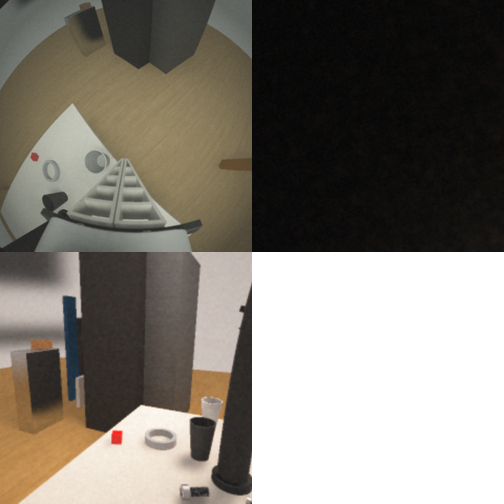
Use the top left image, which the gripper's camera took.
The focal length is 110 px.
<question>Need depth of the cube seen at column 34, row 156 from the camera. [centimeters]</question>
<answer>39.8cm.</answer>
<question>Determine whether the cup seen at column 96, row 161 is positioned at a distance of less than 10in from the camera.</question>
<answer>No.</answer>
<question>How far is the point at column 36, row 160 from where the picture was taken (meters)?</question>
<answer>0.418m.</answer>
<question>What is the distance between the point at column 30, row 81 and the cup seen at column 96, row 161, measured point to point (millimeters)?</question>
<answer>2505mm.</answer>
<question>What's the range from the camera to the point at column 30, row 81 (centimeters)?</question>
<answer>159.8cm.</answer>
